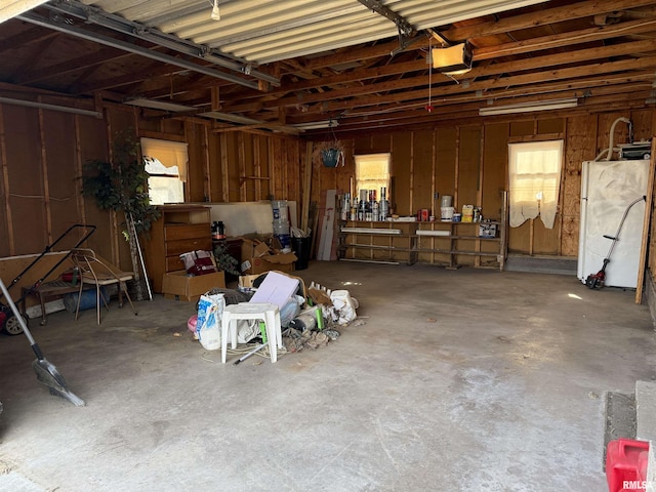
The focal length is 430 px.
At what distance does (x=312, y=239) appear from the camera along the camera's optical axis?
9547 mm

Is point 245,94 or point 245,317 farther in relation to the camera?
point 245,94

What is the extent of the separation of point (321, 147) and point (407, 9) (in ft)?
22.5

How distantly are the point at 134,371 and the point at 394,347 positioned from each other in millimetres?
2167

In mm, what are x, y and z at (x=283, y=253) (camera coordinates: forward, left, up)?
(7680, 805, -139)

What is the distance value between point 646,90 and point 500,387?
17.4ft

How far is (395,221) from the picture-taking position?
8.62m

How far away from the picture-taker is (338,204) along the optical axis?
9.38 m

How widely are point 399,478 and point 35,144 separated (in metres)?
5.62

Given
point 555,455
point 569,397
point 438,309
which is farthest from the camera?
point 438,309

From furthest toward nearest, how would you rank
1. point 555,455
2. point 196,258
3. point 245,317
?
point 196,258 > point 245,317 > point 555,455

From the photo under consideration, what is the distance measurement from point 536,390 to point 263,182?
682 cm

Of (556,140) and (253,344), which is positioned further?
(556,140)

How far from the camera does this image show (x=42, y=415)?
2672mm

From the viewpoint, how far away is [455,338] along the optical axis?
404 centimetres

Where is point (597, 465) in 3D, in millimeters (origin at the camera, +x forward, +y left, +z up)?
(2104, -1330, -1087)

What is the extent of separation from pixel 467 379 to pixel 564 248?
5492 millimetres

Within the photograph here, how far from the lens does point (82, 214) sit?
227 inches

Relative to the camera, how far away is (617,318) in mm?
4656

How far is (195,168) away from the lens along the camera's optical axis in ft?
24.1

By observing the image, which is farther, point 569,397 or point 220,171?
point 220,171

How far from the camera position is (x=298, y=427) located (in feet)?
8.21

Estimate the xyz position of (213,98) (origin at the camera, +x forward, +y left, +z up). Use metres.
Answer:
(5.11, 1.37, 1.77)
